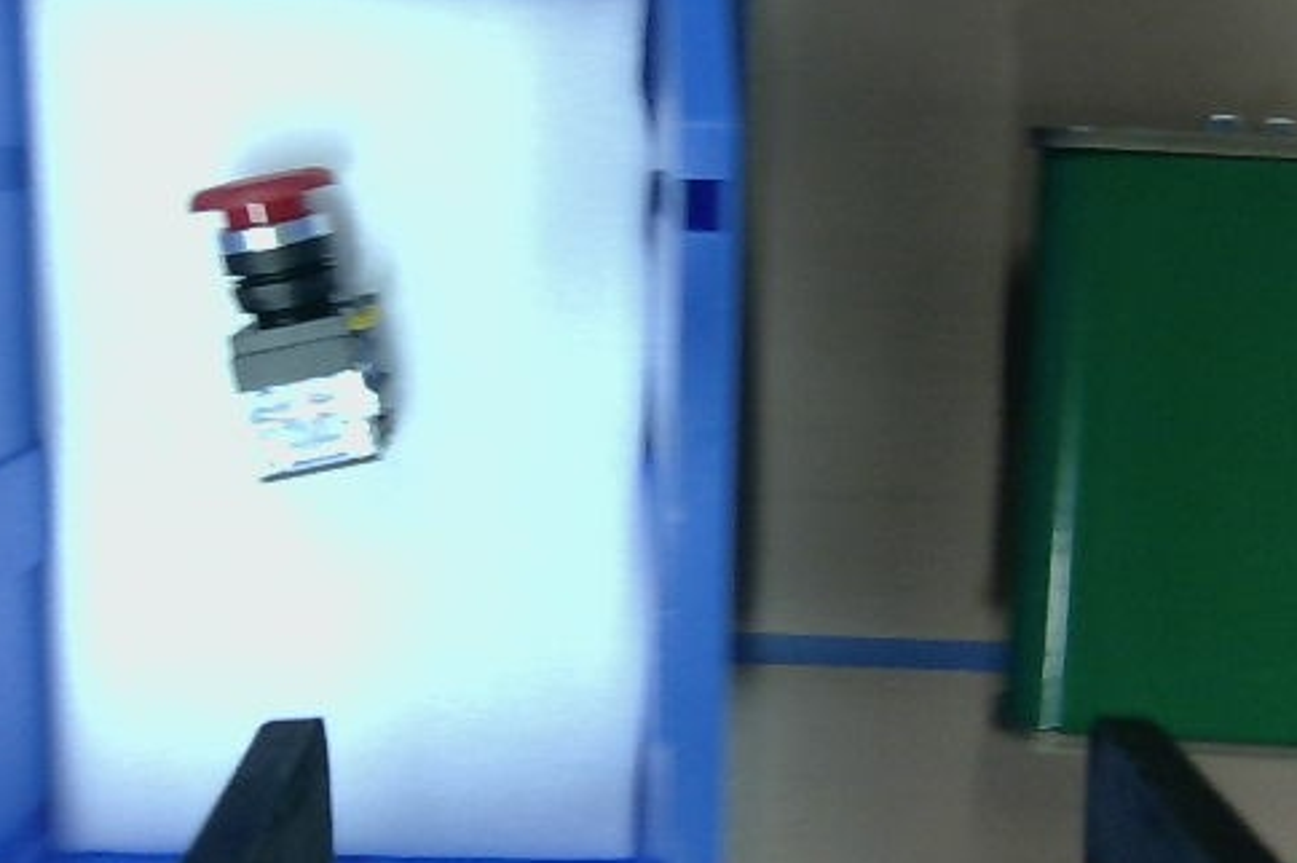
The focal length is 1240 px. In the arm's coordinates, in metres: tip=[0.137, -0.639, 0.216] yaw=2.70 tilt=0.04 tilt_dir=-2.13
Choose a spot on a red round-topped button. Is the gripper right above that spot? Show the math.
Red round-topped button: pixel (255, 199)
Where the gripper would land: (685, 537)
Offset right in the picture ≈ -0.108 m
Offset up in the picture ≈ 0.073 m
Picture right, in the arm's axes = (cos(yaw), sin(yaw)) = (cos(2.70), sin(2.70)) = (-0.904, 0.427)
Picture up, in the arm's axes = (-sin(yaw), cos(yaw)) = (-0.427, -0.904)
Move = offset right × picture right + offset up × picture up = -0.108 × (-0.904, 0.427) + 0.073 × (-0.427, -0.904) = (0.066, -0.112) m
Target = tip + move = (0.137, -0.639) + (0.066, -0.112) = (0.203, -0.751) m
Distance to move = √(0.066² + (-0.112)²) = 0.130 m
Lined up (within 0.02 m)? 0.130 ≥ 0.02, so no
